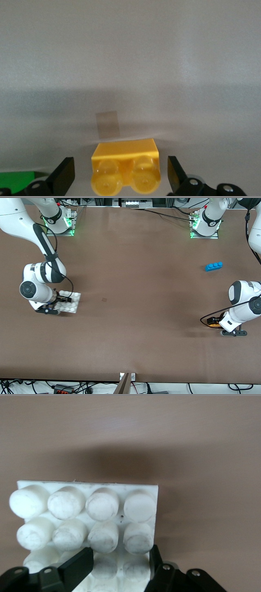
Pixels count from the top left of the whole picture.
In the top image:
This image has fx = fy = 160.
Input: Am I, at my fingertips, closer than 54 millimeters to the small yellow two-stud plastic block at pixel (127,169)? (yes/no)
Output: yes
